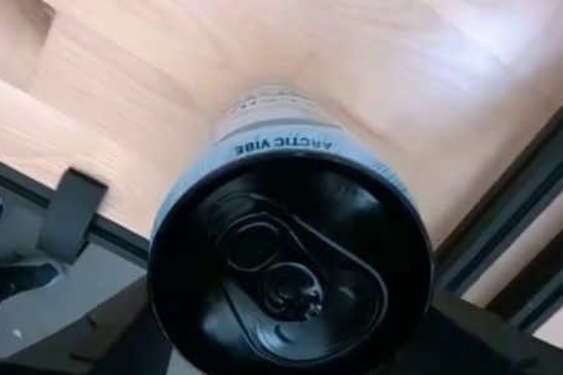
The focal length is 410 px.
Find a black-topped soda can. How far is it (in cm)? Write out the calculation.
Position in the image: (292, 263)
Edges: (179, 181), (405, 342)
Size in the image = √((405 − 179)² + (342 − 181)²) = 277 px
True size ≈ 5.4 cm
Depth = focal length × true size ÷ size in the image = 410 × 5.4 ÷ 277 = 8.0 cm
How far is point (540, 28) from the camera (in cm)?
19.8
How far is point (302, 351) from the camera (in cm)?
8.3
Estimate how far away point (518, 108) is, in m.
0.213
